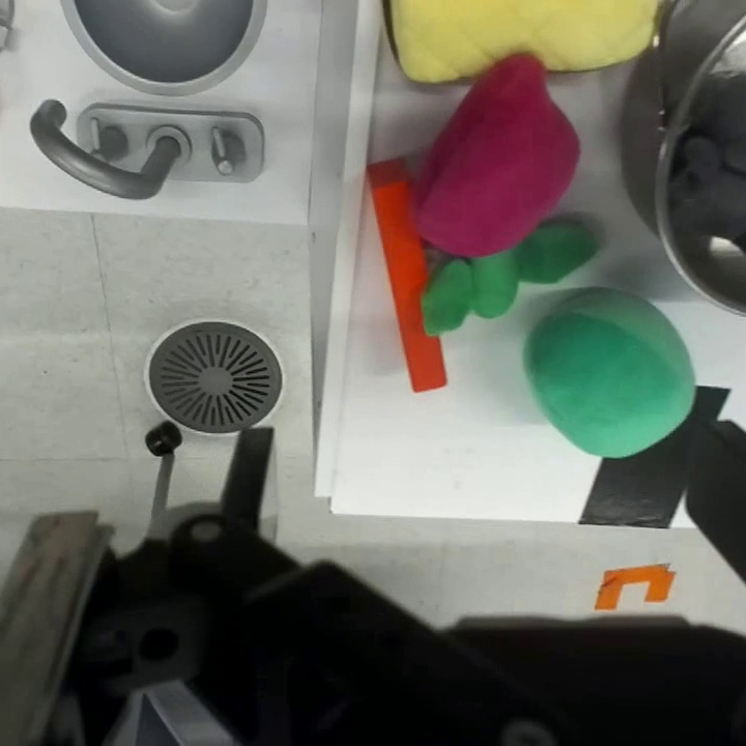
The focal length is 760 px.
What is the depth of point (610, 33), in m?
0.23
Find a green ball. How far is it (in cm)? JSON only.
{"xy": [610, 373], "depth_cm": 28.8}
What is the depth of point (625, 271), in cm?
31.9
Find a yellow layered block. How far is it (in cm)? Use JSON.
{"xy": [526, 35], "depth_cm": 22.7}
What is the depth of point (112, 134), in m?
0.62
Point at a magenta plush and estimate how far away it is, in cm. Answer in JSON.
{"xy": [501, 154], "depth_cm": 24.0}
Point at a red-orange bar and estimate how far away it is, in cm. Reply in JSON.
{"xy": [407, 276], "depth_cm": 28.6}
